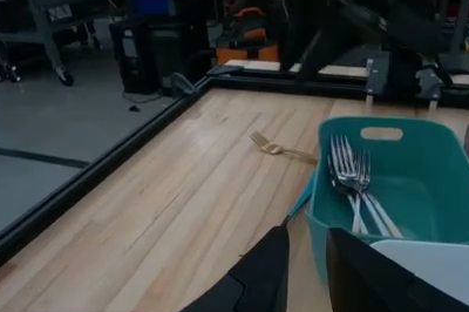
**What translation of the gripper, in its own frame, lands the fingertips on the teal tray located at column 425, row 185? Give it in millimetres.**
right: 163 millimetres, down: 101 millimetres and forward: 325 millimetres

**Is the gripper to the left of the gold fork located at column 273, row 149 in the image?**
no

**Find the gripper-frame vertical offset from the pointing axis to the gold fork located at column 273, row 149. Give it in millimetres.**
down: 87 millimetres

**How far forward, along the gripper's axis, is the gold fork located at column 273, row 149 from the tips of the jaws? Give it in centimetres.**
44 centimetres

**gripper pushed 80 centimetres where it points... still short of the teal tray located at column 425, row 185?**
no

